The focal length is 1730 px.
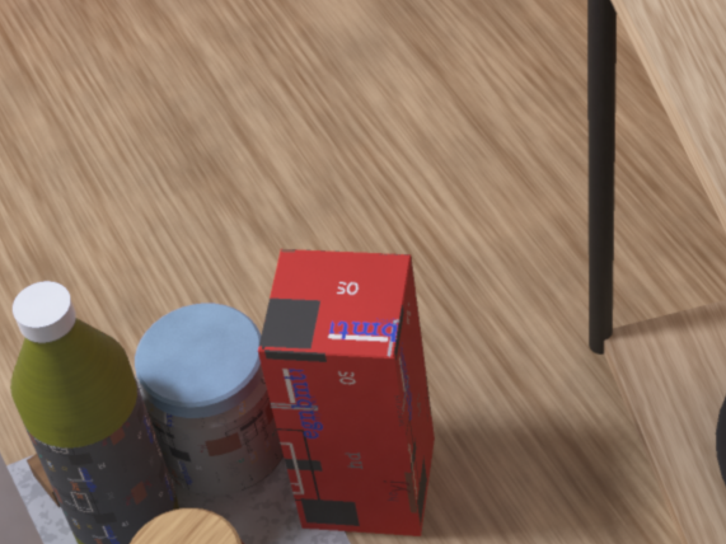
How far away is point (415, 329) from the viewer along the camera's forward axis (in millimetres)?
965

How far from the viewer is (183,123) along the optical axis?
4.187 ft

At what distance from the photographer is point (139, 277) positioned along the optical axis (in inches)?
46.70

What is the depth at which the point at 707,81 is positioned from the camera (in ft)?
2.633

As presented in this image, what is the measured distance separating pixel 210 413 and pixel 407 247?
23.7 cm

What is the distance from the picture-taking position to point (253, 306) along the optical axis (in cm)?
115.9

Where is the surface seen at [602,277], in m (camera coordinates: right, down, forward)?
(0.145, 0.003, 1.045)

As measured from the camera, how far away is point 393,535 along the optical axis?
3.400 feet

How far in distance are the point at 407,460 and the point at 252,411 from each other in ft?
0.335

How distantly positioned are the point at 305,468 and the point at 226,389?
0.209ft

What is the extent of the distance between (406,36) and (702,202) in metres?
0.274

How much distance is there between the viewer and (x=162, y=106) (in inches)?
50.80

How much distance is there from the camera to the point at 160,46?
133.2 centimetres

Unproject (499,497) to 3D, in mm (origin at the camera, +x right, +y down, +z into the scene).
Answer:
(82, 136, 1045)

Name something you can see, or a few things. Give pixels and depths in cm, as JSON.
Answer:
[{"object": "bottle", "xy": [88, 425], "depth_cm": 93.3}, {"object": "jar", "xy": [209, 398], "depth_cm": 99.2}, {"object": "box", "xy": [350, 389], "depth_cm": 92.2}]
